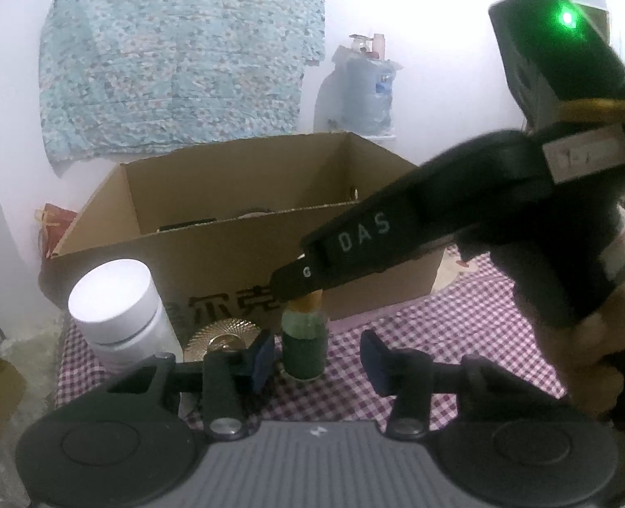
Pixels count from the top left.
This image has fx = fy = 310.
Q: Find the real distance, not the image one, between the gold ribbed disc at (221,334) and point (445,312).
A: 0.206 meters.
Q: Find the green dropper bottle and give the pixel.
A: (305,346)
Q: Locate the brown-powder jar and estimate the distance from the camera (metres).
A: Not in this picture.
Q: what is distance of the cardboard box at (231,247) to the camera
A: 0.194 meters.
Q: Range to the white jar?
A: 0.131 meters.
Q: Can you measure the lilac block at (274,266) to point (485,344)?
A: Not visible.
